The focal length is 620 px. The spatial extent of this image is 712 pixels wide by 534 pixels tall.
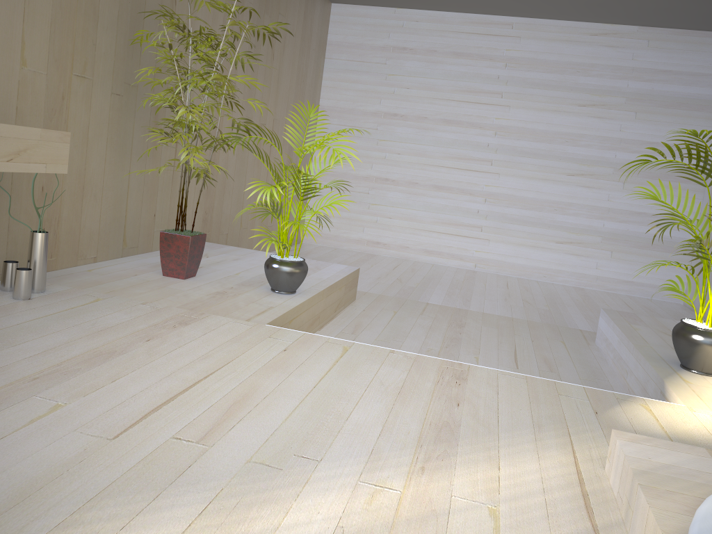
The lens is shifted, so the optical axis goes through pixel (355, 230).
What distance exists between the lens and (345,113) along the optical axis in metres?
7.70

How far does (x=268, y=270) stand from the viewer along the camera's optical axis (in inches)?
139

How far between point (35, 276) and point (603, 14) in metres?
6.16

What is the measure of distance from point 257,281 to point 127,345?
4.95 feet

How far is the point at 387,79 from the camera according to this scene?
7553mm

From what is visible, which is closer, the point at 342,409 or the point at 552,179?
the point at 342,409

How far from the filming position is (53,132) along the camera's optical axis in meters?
2.51

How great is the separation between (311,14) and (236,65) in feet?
11.3

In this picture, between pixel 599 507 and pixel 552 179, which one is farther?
pixel 552 179

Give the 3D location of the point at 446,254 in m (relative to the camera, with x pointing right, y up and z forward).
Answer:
(1.11, -0.29, 7.54)

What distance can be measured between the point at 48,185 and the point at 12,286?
0.64 m

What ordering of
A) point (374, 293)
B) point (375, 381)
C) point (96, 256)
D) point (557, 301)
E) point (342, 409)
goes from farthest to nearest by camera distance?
point (557, 301) > point (374, 293) > point (96, 256) > point (375, 381) > point (342, 409)

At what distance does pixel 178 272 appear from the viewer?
3.62m

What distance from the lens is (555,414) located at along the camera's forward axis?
2.22 metres

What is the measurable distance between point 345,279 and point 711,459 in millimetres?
2963

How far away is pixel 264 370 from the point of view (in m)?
2.27

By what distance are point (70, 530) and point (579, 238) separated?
6.78 meters

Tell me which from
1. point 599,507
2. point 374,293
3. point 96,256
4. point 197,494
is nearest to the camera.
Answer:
point 197,494

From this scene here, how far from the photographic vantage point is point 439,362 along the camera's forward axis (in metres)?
2.66

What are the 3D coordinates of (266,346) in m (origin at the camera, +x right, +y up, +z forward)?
(-0.37, -0.49, 2.57)

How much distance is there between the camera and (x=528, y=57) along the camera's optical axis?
7173 mm

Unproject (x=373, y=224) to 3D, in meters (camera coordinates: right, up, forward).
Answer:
(0.21, 0.06, 7.72)

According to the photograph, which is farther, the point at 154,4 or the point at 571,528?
the point at 154,4
